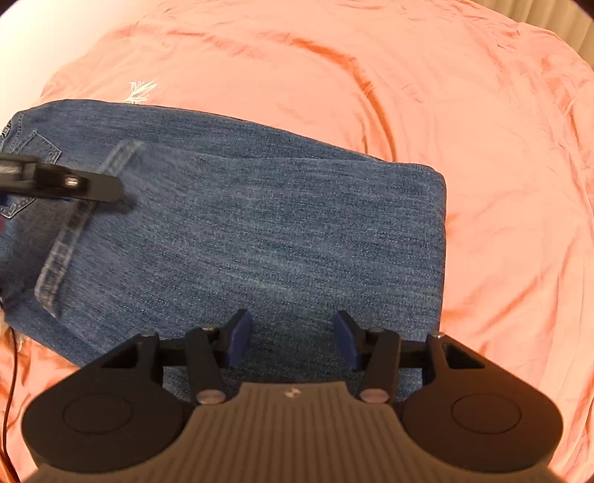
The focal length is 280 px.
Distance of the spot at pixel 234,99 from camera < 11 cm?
No.

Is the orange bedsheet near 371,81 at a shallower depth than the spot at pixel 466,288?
No.

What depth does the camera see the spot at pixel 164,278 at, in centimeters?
17.8 cm.

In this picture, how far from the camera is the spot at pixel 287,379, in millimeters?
138 mm.

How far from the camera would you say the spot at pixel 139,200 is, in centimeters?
19.9 cm.

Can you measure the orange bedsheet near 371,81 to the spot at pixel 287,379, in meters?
0.292 m.

